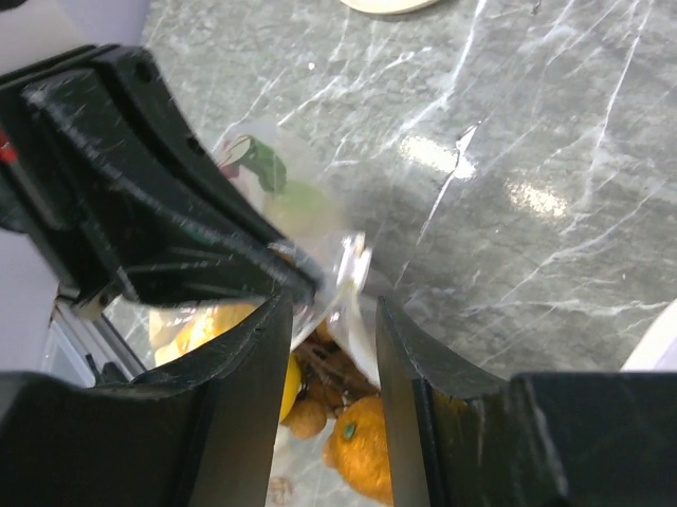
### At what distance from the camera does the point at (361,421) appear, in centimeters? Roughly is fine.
22 centimeters

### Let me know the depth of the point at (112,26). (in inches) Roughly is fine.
23 inches

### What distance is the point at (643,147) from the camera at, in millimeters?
251 millimeters

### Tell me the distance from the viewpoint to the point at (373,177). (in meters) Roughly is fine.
0.36 meters

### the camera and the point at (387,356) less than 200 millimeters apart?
Yes

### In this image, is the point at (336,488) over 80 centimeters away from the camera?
No

